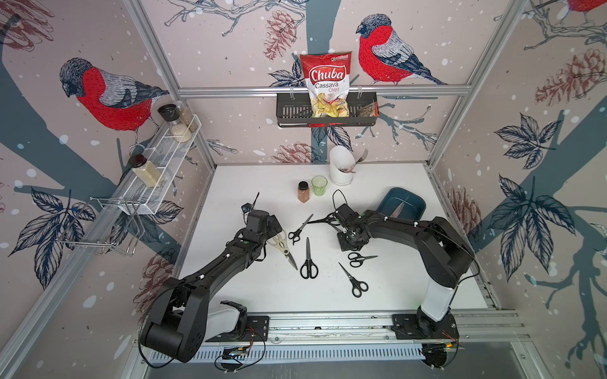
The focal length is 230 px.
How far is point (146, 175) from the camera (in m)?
0.686
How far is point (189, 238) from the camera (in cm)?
102.1
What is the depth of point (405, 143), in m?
1.202
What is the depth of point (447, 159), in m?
1.165
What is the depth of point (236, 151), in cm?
122.8
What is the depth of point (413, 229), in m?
0.547
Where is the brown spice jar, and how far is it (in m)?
(303, 189), 1.008 m
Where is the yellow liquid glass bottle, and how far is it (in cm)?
(146, 171), 67.3 cm
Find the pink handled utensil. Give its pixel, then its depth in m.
(364, 155), 1.051 m
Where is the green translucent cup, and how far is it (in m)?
(319, 183), 1.090 m
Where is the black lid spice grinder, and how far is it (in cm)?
(170, 113), 78.7 cm
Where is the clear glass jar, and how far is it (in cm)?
(186, 114), 86.3 cm
